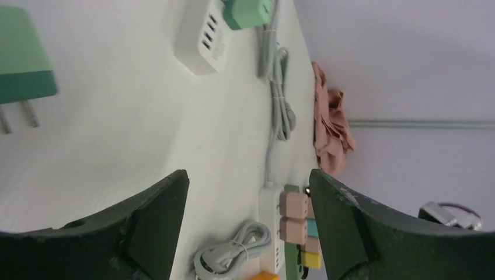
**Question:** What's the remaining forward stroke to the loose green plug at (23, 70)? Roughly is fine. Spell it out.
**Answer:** Twenty-seven millimetres

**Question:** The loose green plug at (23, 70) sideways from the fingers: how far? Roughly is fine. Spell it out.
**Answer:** One hundred twelve millimetres left

